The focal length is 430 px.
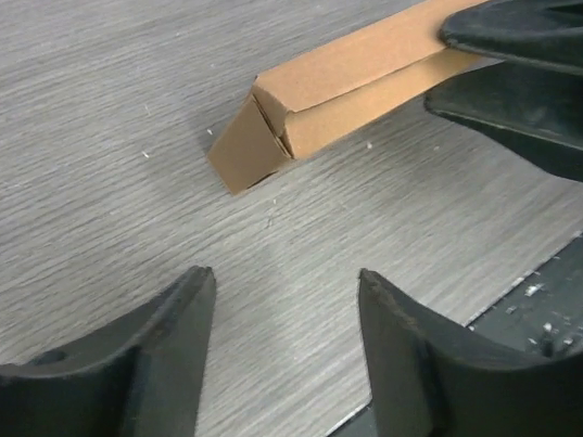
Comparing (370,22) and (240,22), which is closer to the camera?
(240,22)

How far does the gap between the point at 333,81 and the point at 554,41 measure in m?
0.078

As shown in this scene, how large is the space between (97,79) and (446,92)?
16.3 cm

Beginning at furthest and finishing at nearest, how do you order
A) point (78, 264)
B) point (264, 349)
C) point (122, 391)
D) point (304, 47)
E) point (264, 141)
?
point (304, 47) → point (264, 349) → point (78, 264) → point (264, 141) → point (122, 391)

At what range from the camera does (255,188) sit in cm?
22.8

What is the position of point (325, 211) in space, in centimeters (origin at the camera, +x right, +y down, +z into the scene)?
(1.9, -0.4, 24.0)

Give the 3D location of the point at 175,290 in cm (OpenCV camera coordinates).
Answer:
(-3.2, 2.0, 11.9)

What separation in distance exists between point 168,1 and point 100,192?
0.350ft

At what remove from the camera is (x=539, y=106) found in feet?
0.592

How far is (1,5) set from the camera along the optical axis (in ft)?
0.643

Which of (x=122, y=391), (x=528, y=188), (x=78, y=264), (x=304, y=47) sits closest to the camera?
(x=122, y=391)

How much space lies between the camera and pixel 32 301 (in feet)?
0.609

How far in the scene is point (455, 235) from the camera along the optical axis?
0.885 ft

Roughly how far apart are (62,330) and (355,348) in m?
0.148

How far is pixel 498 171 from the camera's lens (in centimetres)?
28.9

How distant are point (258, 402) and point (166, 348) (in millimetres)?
140

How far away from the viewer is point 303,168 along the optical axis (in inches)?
9.40

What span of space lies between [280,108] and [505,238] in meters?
0.211

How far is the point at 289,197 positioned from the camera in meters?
0.234

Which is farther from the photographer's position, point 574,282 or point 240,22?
point 574,282

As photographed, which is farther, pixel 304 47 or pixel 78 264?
pixel 304 47

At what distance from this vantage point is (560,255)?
0.300m

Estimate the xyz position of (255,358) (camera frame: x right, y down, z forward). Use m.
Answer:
(-0.018, 0.072, 0.217)
